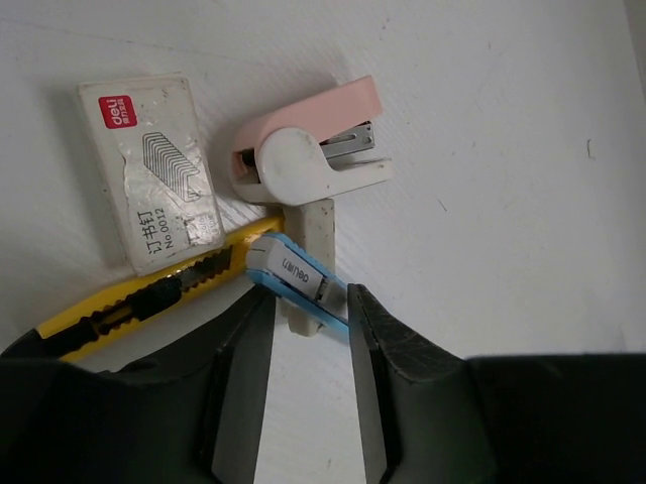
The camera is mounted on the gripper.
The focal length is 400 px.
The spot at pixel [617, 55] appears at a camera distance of 0.337 meters.
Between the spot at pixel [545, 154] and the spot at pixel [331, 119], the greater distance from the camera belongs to the spot at pixel [545, 154].
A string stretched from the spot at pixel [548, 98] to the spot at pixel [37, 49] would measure 0.296 meters.
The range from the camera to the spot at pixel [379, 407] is 0.071 meters.
